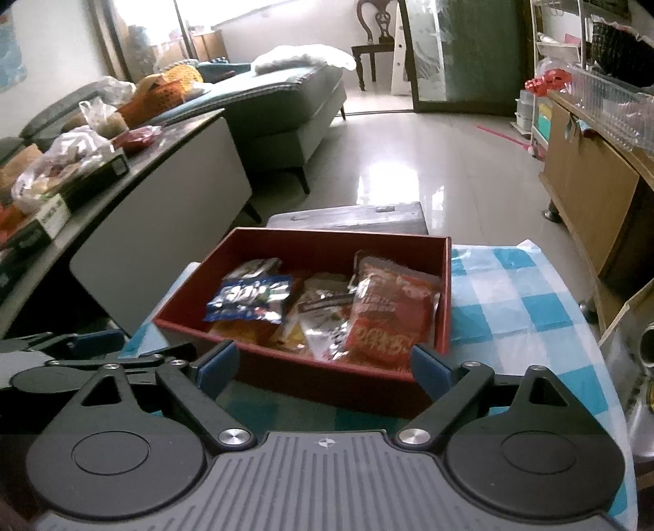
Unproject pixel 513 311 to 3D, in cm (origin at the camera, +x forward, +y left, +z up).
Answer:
(29.5, -20.9, -3.9)

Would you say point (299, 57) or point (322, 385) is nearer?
point (322, 385)

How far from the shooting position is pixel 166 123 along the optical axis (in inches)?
32.38

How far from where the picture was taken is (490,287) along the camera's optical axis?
1.086 ft

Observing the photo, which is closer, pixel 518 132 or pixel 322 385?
pixel 322 385

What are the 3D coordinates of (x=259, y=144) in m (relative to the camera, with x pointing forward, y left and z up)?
(0.888, 0.213, 0.418)

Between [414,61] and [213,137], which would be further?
[414,61]

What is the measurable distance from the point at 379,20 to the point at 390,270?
9.206 ft

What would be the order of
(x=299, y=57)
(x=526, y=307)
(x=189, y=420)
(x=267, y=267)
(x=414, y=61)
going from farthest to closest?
(x=414, y=61) > (x=299, y=57) > (x=267, y=267) > (x=526, y=307) > (x=189, y=420)

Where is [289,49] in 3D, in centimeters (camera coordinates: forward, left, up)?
(103.7, 16.0, 97.5)

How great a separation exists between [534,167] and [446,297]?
3.587ft

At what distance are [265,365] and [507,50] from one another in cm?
191.8

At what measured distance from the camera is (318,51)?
100.4 cm

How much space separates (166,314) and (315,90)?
90.3 centimetres

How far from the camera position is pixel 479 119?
137.4 cm

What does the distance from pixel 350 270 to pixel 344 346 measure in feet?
0.46

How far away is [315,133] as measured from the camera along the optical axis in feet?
3.31

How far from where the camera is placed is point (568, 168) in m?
0.51

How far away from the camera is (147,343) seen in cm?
35.2

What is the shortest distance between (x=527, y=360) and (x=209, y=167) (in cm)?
75.9

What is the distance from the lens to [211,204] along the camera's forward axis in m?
0.72

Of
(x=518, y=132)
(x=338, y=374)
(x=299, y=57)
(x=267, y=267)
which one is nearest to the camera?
(x=338, y=374)

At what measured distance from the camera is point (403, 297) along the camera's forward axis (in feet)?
0.91
